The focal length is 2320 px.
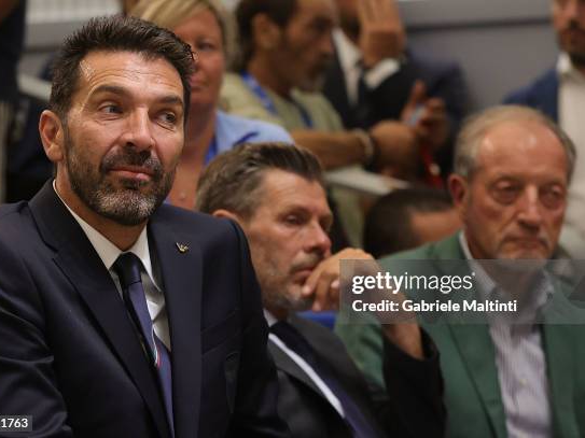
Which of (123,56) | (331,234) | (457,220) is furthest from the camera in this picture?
(457,220)

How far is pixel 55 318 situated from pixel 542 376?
1.61m

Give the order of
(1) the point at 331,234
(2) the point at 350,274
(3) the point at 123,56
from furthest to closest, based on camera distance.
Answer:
1. (1) the point at 331,234
2. (2) the point at 350,274
3. (3) the point at 123,56

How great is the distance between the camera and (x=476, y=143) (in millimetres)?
5260

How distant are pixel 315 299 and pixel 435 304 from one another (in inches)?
9.7

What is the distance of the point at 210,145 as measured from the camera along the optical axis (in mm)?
5491

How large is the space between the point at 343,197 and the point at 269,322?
103 inches

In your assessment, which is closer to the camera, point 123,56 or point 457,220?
point 123,56

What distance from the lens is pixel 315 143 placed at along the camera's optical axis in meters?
6.68

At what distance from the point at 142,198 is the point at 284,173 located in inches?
53.0

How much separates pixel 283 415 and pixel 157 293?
72 centimetres

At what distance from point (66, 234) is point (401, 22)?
5.67 metres

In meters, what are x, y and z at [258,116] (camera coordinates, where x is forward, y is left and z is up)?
(6.30, 0.09, 0.28)

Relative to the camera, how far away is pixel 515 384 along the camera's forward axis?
448cm

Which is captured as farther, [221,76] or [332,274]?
[221,76]

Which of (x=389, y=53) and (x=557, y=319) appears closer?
(x=557, y=319)

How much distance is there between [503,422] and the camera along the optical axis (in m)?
4.40

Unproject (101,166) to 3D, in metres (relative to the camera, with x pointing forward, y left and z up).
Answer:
(3.28, 0.27, 0.07)

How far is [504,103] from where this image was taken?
24.0 feet

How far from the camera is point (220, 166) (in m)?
4.67

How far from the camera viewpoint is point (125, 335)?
3177 millimetres

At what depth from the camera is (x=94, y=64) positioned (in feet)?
11.0

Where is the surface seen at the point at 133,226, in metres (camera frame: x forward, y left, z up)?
(3.32, 0.23, -0.01)
